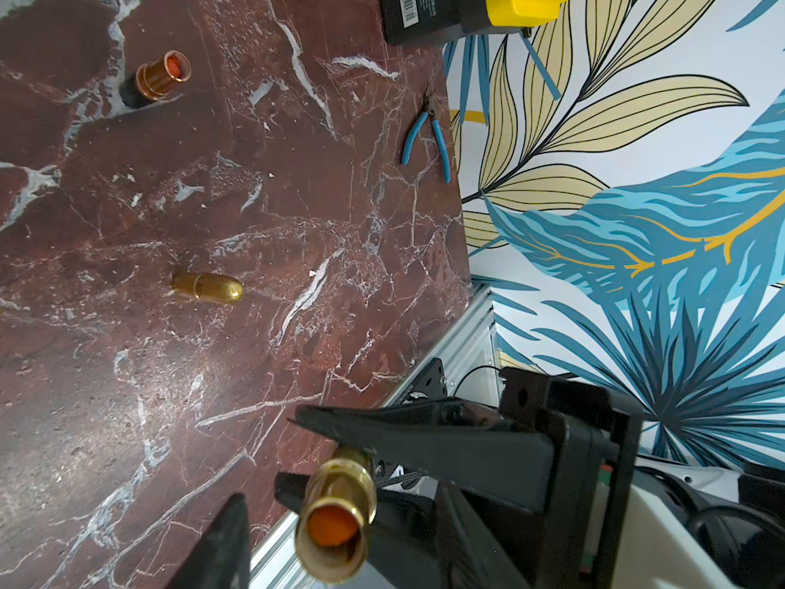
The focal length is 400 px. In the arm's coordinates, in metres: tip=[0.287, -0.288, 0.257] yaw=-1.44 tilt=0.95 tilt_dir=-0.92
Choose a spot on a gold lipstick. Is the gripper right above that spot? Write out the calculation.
Gold lipstick: pixel (334, 522)
Spot straight below the gripper: (334, 502)
Error right in the image ≈ 0.000 m
Error up in the image ≈ -0.005 m
Image right, in the arm's axes = (cos(yaw), sin(yaw)) = (cos(-1.44), sin(-1.44)) = (0.130, -0.991)
Image up, in the arm's axes = (-sin(yaw), cos(yaw)) = (0.991, 0.130)
Move = error right × image right + error up × image up = 0.000 × (0.130, -0.991) + (-0.005) × (0.991, 0.130) = (-0.005, -0.001) m
Goal = tip + move = (0.287, -0.288) + (-0.005, -0.001) = (0.282, -0.289) m
Distance to move = √((-0.005)² + (-0.001)²) = 0.005 m
Lined up (within 0.02 m)? 0.005 < 0.02, so yes
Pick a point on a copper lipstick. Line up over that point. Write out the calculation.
Copper lipstick: pixel (154, 78)
Spot straight below the gripper: (334, 502)
Error right in the image ≈ 0.047 m (measured in the arm's xy plane; from this camera angle, the point appears left of the landing spot)
Error up in the image ≈ 0.157 m
Image right, in the arm's axes = (cos(yaw), sin(yaw)) = (cos(-1.44), sin(-1.44)) = (0.130, -0.991)
Image up, in the arm's axes = (-sin(yaw), cos(yaw)) = (0.991, 0.130)
Move = error right × image right + error up × image up = 0.047 × (0.130, -0.991) + 0.157 × (0.991, 0.130) = (0.162, -0.026) m
Goal = tip + move = (0.287, -0.288) + (0.162, -0.026) = (0.449, -0.314) m
Distance to move = √(0.162² + (-0.026)²) = 0.164 m
Lined up already (within 0.02 m)? 0.164 ≥ 0.02, so no
